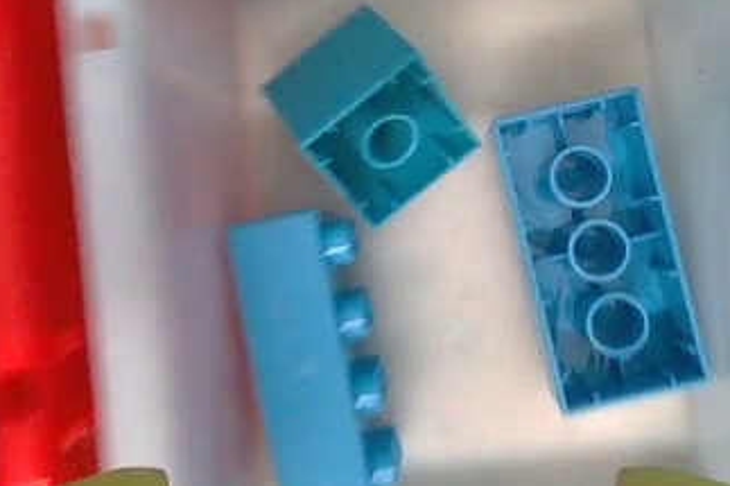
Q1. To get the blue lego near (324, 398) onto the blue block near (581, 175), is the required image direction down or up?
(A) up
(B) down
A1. (A) up

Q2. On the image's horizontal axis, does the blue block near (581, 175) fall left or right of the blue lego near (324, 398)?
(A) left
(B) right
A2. (B) right

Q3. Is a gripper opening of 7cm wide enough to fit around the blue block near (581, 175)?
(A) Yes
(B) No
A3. (A) Yes

